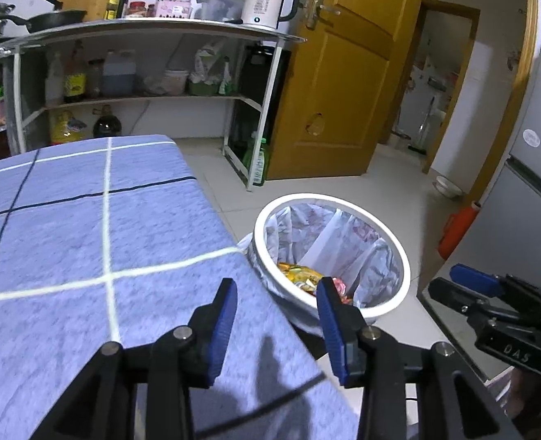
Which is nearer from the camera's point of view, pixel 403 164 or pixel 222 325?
pixel 222 325

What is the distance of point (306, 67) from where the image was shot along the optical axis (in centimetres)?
98.4

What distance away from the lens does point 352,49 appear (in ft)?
3.301

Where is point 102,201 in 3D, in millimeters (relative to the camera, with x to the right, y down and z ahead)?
(-221, -24, 277)

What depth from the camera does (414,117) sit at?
2828 millimetres

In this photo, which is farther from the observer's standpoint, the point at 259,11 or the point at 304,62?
the point at 304,62

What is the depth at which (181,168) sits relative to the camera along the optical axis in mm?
379

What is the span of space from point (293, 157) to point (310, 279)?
936mm

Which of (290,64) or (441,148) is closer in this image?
(290,64)

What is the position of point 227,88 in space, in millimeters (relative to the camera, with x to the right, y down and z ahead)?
(-213, -637, 1093)

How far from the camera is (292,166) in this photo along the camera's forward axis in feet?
4.327

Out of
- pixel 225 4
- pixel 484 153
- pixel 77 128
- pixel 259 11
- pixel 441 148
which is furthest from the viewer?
pixel 441 148

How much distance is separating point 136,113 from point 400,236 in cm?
148.7

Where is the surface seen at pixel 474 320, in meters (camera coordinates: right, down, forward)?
(0.137, 0.068, 0.117)

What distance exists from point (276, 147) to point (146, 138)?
813mm

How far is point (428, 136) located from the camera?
304.8cm

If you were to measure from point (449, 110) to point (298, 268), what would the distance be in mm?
2454

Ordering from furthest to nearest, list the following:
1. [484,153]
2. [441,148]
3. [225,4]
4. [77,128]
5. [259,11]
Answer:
[441,148], [484,153], [77,128], [225,4], [259,11]

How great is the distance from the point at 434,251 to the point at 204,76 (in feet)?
4.672

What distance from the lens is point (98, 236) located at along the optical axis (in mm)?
231

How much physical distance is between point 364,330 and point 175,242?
0.226m

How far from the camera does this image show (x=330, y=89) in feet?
3.678

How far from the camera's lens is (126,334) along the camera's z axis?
0.161 metres
